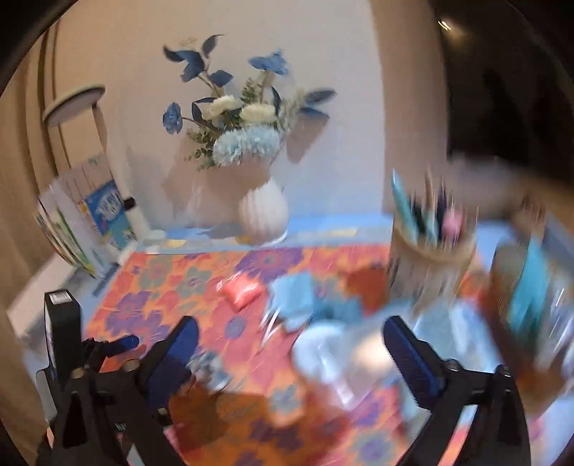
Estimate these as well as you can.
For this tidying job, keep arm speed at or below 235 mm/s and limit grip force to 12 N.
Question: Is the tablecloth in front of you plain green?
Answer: No, the tablecloth has a colourful floral pattern with orange, red and purple.

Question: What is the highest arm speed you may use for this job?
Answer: 235 mm/s

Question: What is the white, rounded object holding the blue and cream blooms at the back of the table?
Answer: It is a white vase with flowers in it.

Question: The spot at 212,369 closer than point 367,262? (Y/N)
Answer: Y.

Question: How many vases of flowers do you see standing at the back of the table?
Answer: There is one vase of flowers.

